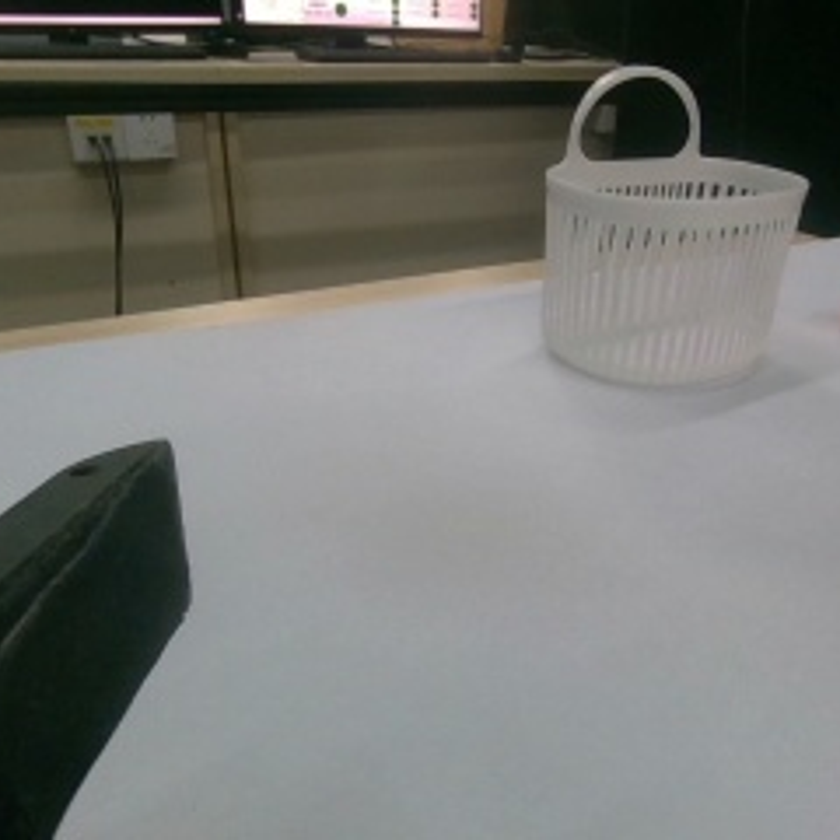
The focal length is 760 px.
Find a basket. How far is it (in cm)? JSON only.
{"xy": [666, 267], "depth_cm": 34.3}
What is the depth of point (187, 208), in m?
1.396
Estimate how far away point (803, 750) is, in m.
0.195
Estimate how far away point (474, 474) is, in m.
0.304
